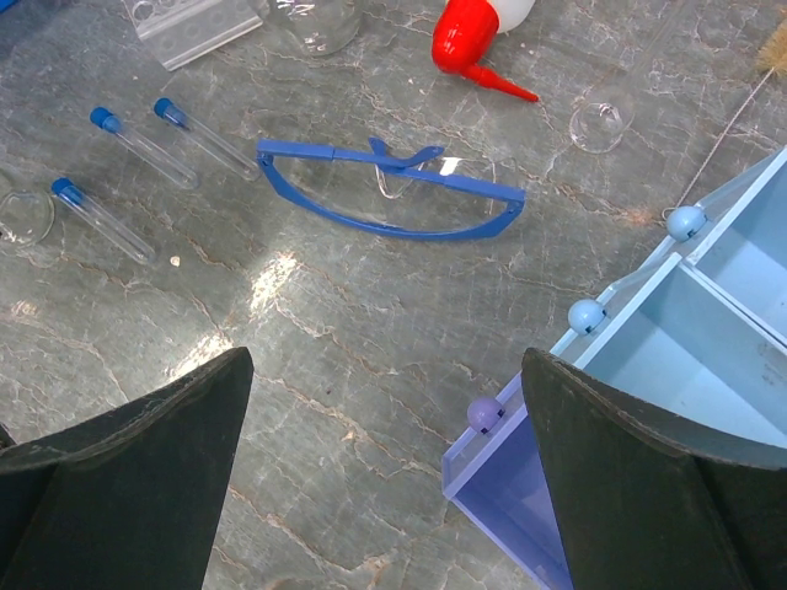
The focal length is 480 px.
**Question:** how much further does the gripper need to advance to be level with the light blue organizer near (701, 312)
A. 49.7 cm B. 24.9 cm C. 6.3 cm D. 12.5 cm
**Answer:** C

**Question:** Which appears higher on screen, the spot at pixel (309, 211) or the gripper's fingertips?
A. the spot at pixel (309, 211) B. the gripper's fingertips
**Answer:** A

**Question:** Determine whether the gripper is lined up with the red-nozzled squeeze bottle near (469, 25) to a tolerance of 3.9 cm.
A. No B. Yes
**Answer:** A

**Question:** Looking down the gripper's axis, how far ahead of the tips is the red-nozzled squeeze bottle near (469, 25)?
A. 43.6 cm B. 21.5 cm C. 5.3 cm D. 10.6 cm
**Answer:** B

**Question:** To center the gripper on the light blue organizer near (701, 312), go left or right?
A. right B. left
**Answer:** A

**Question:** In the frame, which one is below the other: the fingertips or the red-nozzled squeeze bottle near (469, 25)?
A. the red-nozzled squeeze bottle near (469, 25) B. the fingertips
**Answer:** B

